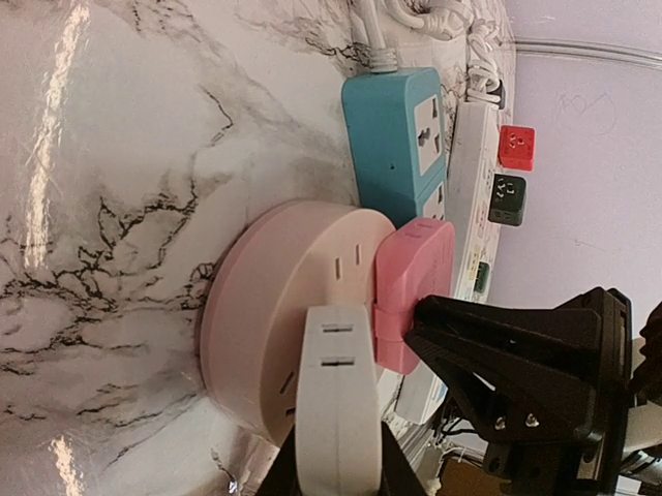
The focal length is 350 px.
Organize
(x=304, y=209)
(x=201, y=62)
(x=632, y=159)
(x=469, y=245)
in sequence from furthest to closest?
(x=632, y=159) > (x=469, y=245) > (x=304, y=209) > (x=201, y=62)

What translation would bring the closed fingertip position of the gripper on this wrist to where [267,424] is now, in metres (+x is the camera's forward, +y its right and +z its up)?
(0.002, -0.022, 0.003)

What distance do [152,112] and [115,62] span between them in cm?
1.7

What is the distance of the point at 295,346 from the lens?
100mm

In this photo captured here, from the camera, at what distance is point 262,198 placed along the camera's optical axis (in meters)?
0.120

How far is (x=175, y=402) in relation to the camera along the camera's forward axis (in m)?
0.101

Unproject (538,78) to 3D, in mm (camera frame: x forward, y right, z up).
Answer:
(656, 471, 416)

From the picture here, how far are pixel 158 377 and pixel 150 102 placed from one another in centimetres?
8.0

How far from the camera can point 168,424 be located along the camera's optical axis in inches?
3.90

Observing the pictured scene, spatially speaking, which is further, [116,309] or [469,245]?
[469,245]

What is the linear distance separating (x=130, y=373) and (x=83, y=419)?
0.068 feet

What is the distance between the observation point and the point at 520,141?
0.505 m

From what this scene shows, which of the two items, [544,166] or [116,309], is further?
[544,166]

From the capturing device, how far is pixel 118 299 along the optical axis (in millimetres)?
81

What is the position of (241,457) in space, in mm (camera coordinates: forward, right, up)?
(132, -42, -89)

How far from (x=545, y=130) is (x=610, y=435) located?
2.471 feet

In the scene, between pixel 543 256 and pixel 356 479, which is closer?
pixel 356 479

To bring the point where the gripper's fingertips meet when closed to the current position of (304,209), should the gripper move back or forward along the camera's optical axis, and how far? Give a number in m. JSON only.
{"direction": "forward", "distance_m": 0.027}

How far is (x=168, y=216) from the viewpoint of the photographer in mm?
90

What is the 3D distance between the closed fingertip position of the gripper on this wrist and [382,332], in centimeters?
5.4

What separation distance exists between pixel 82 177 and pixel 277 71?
0.076m

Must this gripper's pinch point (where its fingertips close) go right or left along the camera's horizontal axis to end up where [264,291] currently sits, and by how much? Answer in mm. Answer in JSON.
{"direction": "left", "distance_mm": 21}

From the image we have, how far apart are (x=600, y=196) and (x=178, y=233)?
2.630 feet

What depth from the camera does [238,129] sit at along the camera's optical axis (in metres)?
0.105

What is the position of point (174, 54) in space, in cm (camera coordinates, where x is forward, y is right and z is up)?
(7.8, -4.5, 5.5)

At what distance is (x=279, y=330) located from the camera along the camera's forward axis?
0.309ft

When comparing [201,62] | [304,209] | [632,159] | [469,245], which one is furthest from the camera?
[632,159]
